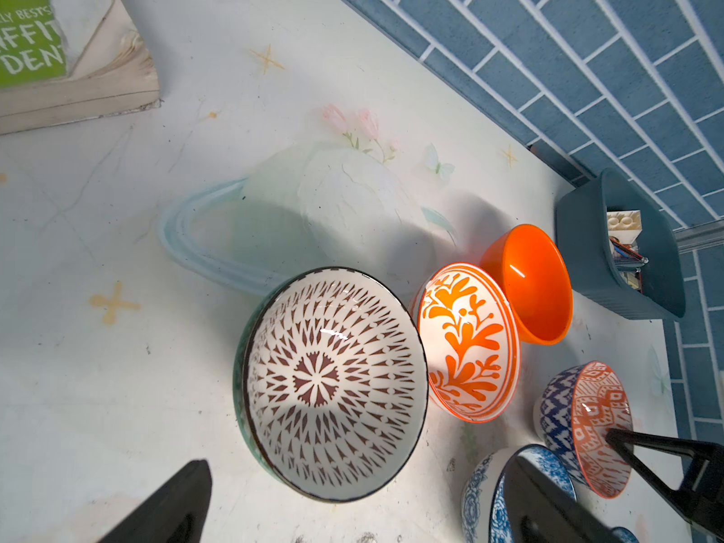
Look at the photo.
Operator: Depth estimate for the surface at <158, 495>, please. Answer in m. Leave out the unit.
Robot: 0.072
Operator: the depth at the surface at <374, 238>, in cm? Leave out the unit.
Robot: 28.1
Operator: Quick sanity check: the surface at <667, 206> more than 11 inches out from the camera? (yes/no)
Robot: yes
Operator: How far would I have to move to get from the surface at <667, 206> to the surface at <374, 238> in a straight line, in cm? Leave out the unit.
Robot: 62.7
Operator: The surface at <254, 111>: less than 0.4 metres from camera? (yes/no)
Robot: yes
